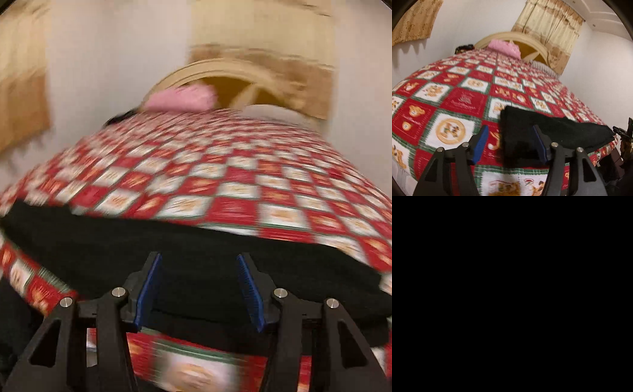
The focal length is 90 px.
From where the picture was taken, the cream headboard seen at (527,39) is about 1478 millimeters away.
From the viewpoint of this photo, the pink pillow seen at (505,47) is 1244 millimeters away.
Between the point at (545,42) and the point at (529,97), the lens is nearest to the point at (529,97).
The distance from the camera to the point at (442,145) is 99 millimeters.
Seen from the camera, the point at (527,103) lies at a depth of 304 millimeters.
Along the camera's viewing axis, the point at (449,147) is 103 millimeters out.
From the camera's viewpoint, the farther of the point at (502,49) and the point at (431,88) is the point at (502,49).
